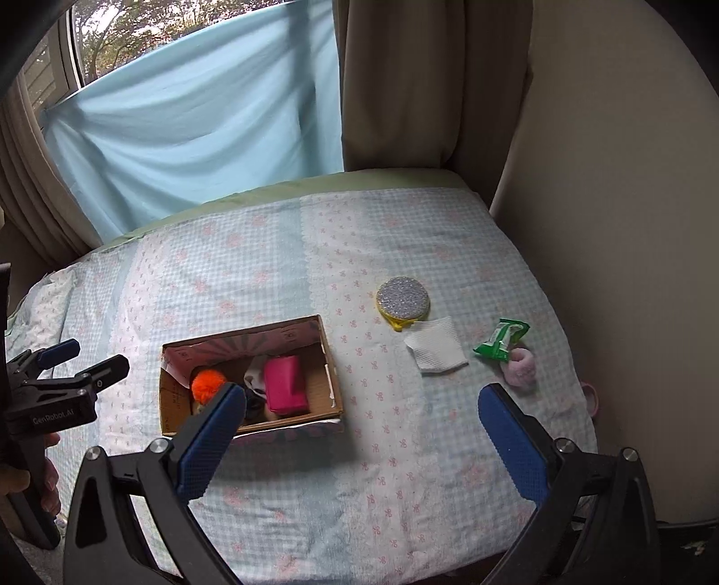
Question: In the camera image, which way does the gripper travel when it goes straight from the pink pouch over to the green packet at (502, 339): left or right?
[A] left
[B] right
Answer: B

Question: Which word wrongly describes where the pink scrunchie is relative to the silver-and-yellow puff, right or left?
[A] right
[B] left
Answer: B

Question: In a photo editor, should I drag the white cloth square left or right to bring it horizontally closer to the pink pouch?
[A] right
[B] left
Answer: B

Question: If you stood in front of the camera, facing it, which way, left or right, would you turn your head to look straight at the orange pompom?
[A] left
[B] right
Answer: B

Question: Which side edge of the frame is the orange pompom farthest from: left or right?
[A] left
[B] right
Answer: B

